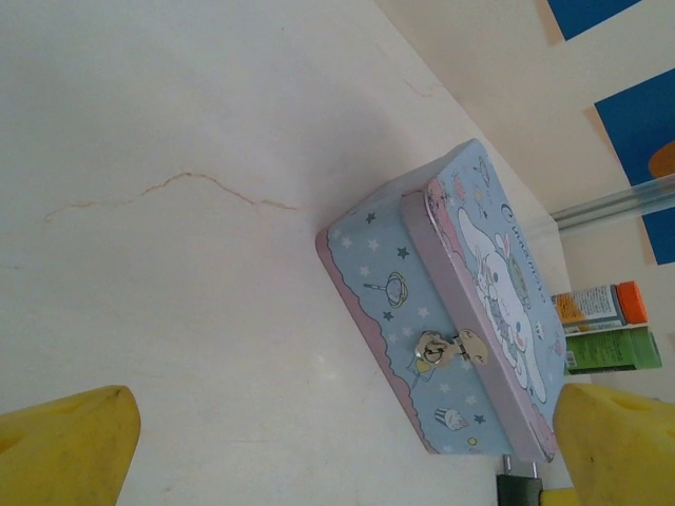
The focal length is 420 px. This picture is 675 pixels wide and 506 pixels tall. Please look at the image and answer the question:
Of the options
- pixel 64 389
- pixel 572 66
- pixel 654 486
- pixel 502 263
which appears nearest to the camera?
pixel 654 486

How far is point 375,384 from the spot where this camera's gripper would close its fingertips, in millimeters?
166

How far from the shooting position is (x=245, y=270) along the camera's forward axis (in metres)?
0.202

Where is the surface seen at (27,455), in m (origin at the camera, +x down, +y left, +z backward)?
(0.032, 0.048, -0.064)

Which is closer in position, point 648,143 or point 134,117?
point 134,117

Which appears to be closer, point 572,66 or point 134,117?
point 134,117

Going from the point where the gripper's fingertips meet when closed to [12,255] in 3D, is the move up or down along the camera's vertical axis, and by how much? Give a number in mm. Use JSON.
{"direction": "up", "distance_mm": 34}

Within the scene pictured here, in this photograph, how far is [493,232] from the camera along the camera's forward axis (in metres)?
0.258

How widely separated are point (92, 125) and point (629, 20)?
0.558 m

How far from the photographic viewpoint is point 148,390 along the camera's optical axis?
0.153 metres

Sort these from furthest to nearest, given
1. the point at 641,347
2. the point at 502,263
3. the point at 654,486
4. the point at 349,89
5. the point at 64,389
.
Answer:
the point at 641,347 → the point at 349,89 → the point at 502,263 → the point at 64,389 → the point at 654,486

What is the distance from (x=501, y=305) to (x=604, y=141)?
0.548 meters

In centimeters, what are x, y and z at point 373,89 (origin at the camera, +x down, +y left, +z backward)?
(-14.2, -3.1, -36.0)

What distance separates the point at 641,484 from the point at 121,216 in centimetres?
17.4

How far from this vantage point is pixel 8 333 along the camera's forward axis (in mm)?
127

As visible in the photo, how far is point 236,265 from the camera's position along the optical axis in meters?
0.199

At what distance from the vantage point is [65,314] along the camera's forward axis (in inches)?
5.50

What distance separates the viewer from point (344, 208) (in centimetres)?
27.8

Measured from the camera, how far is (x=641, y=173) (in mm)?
699

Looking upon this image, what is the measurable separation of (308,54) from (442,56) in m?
0.281

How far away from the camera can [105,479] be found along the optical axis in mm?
83

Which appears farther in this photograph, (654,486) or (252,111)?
(252,111)

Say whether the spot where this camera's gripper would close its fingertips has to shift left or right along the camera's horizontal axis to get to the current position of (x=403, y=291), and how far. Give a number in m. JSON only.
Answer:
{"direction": "right", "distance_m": 0.034}

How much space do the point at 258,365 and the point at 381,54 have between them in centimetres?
32.2

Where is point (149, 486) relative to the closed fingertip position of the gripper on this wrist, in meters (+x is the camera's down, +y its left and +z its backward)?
(0.047, 0.068, -0.051)

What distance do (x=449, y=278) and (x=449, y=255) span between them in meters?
0.012

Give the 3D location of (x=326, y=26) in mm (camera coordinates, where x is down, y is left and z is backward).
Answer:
(-180, 9, -328)
